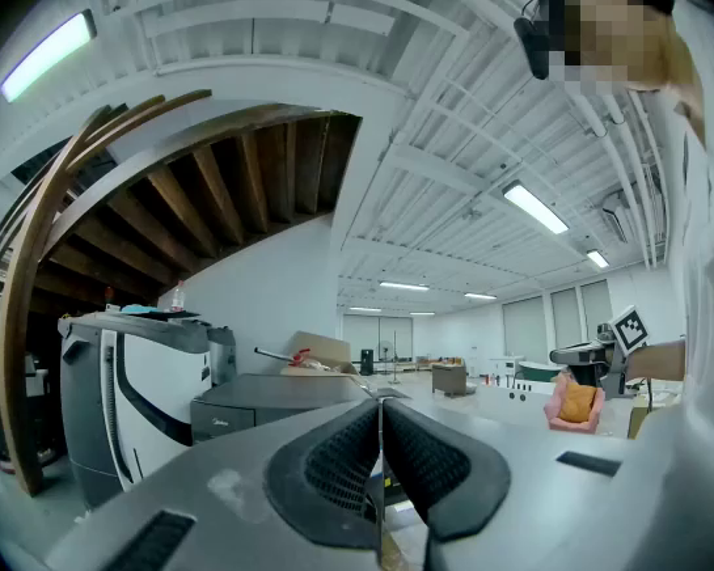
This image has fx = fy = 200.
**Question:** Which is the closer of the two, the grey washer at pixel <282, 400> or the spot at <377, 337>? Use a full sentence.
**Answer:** In the comparison between the grey washer at pixel <282, 400> and the spot at <377, 337>, the closer to the camera is the grey washer at pixel <282, 400>.

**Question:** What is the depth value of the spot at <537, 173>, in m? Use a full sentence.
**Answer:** Seen from the camera, the spot at <537, 173> lies at a depth of 1.14 m.

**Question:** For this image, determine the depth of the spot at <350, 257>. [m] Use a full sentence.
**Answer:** Relative to the camera, the spot at <350, 257> sits at a depth of 3.53 m.

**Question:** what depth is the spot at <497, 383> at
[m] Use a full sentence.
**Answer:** The spot at <497, 383> lies at roughly 2.60 m from the camera.

